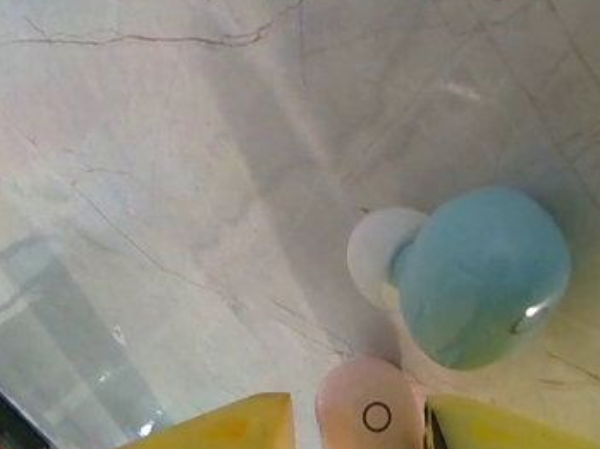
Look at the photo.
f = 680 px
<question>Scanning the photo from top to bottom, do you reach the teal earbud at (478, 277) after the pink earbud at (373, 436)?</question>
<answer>no</answer>
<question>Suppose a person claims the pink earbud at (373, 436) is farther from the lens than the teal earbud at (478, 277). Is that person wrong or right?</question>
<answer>right</answer>
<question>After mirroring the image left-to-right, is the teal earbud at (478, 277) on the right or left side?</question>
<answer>left</answer>
